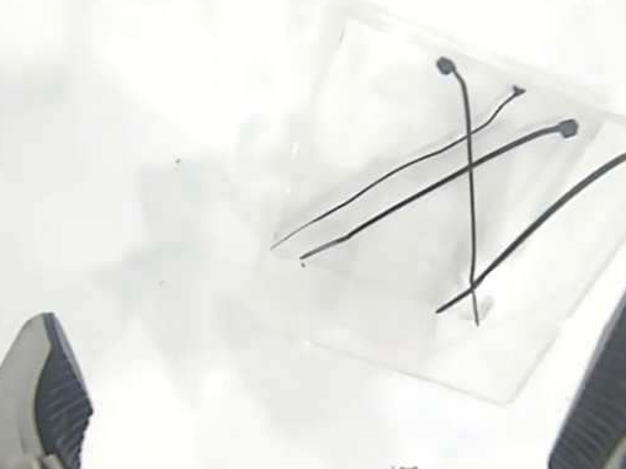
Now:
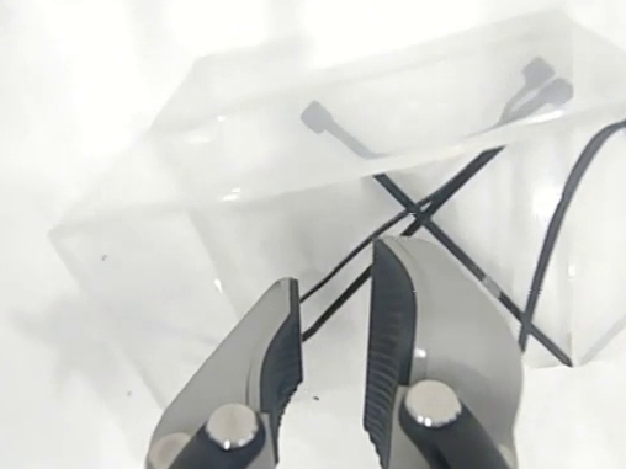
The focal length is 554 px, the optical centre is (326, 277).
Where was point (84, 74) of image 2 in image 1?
[211, 24]
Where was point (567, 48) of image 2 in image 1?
[532, 76]
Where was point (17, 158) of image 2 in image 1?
[139, 74]
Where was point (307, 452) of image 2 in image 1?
[287, 367]
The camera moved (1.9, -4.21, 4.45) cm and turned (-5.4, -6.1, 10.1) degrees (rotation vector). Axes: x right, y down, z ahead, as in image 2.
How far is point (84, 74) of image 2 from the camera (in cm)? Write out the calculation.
Match in image 1: (211, 24)
Lens distortion: small
With the camera's turn undone = (211, 24) rotated by (5.4, 6.1, -10.1) degrees = (219, -16)
Disparity in x = 219 - 84 = 135 px
Pixels from centre = 219 - 326 = -107 px
Depth = (focal length · move right - pixels from centre · move ahead) / disparity = (554 · 1.9 - (-107) · 4.45) / 135 = (1052.6 - (-476.15)) / 135 = 1528.75 / 135 = 11.3 cm
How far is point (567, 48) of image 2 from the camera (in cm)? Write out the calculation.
Match in image 1: (532, 76)
Lens distortion: small
With the camera's turn undone = (532, 76) rotated by (5.4, 6.1, -10.1) degrees = (565, -38)
Disparity in y = -38 - 48 = -86 px
Pixels from centre = -38 - 277 = -315 px
Depth = (focal length · move down - pixels from centre · move ahead) / disparity = (554 · (-4.21) - (-315) · 4.45) / (-86) = (-2332.34 - (-1401.75)) / (-86) = -930.59 / (-86) = 10.8 cm
